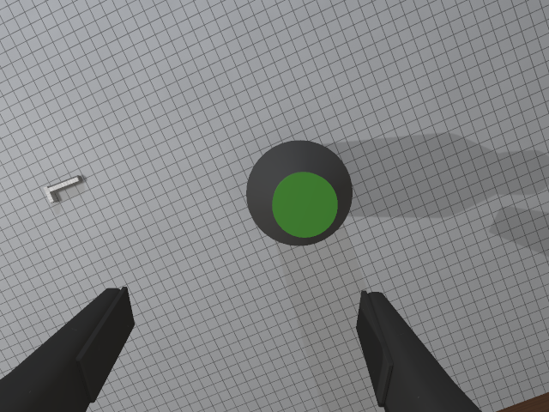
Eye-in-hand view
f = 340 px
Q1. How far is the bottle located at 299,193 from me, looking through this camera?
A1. Maybe 154 millimeters.

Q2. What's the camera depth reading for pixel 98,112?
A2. Roughly 314 millimeters from the viewpoint.

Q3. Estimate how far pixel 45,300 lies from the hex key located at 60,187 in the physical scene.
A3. Looks like 119 millimeters.

